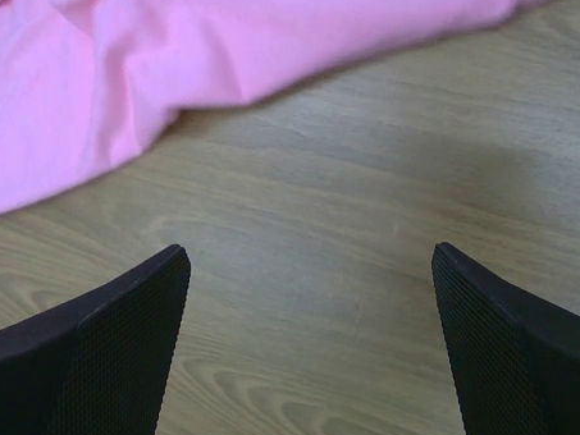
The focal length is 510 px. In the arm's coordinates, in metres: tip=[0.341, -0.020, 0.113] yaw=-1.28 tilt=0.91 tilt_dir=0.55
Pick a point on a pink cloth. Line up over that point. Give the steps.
Pink cloth: pixel (88, 8)
Where the gripper would land: (379, 229)
Gap right in the image ~ -0.162 m
Gap up in the image ~ 0.122 m
Image right, in the arm's axes = (cos(yaw), sin(yaw)) = (cos(-1.28), sin(-1.28)) = (0.287, -0.958)
Image up, in the arm's axes = (-sin(yaw), cos(yaw)) = (0.958, 0.287)
Move = gap right * image right + gap up * image up = -0.162 * (0.287, -0.958) + 0.122 * (0.958, 0.287) = (0.070, 0.190) m
New position = tip + move = (0.341, -0.020) + (0.070, 0.190) = (0.411, 0.170) m
Length of the move = sqrt(0.070**2 + 0.190**2) = 0.202 m
Lined up before moving (within 0.02 m)? 0.202 >= 0.02, so no
